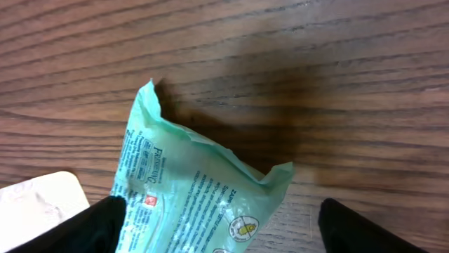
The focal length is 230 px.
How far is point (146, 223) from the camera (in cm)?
10.7
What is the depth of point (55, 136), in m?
0.136
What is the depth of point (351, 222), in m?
0.072
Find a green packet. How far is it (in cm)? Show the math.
Location: (203, 200)
Endpoints: (120, 158), (254, 236)
Apparent span = √((254 − 120)² + (236 − 158)²) = 155 px
Real span ≈ 7.1 cm
Distance from the camera = focal length × real span ÷ apparent span = 230 × 7.1 ÷ 155 = 10.5 cm
